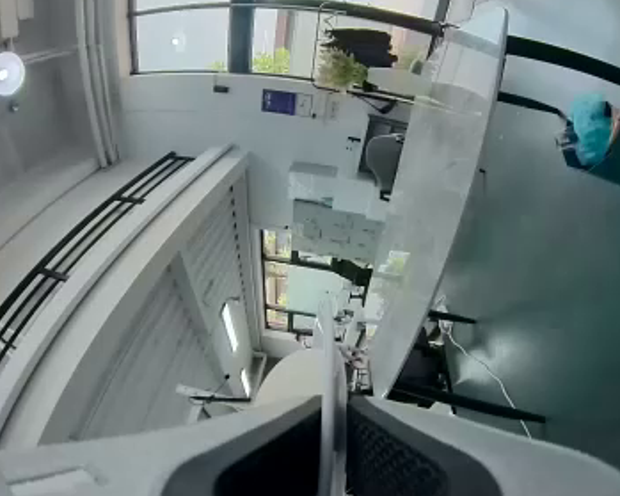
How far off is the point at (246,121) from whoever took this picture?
~3.66m
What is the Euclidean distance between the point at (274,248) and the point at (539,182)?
~4.78m
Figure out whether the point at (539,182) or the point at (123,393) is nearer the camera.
the point at (539,182)
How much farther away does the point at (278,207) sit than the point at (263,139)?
~0.69m
